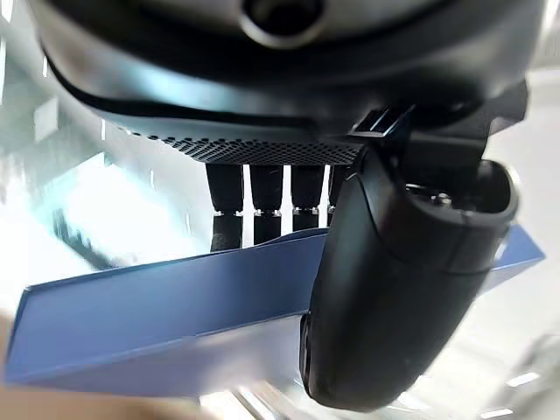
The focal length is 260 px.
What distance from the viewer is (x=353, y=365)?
0.08m

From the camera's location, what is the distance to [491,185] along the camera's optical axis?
0.06 meters

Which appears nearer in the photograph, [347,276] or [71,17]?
[71,17]

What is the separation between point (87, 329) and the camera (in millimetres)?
106

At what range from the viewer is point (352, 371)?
0.09m

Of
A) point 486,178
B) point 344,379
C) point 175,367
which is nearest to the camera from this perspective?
point 486,178

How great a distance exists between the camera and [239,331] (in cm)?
10.8

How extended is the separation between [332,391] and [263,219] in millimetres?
92

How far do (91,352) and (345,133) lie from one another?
4.91 inches

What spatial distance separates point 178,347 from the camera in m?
0.11

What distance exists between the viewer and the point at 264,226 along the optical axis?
0.15 meters

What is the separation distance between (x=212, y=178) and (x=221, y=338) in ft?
0.25

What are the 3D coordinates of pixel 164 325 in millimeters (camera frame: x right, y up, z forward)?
(-50, -41, 105)

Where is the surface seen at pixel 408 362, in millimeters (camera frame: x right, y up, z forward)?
(34, -42, 79)

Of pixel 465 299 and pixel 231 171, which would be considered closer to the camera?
pixel 465 299

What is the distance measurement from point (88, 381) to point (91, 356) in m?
0.02

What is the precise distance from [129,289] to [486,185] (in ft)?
0.41

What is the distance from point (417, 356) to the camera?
0.252 ft

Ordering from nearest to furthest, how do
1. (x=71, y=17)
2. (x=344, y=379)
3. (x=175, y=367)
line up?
(x=71, y=17) → (x=344, y=379) → (x=175, y=367)

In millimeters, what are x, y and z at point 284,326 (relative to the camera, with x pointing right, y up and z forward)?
(-3, -45, 112)

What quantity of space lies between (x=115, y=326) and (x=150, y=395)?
8.3 cm

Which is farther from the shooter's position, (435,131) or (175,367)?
(175,367)

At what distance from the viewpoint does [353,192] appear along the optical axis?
64 millimetres
